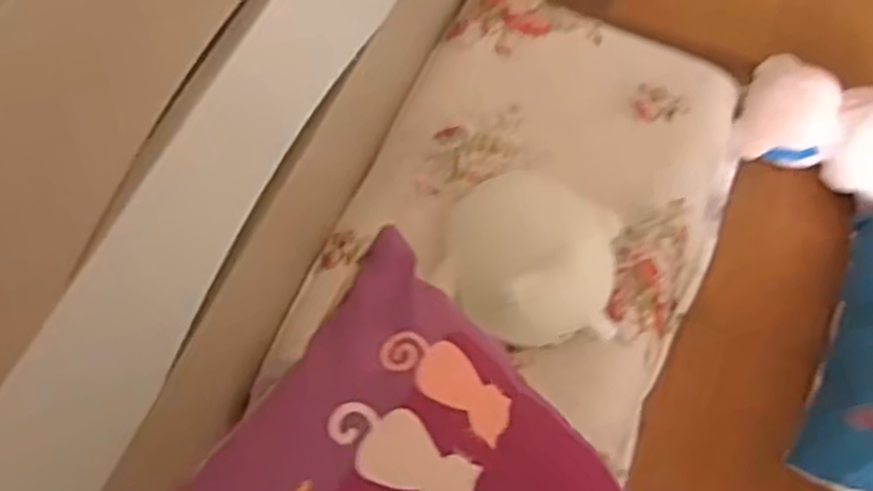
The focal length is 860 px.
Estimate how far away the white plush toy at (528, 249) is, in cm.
83.8
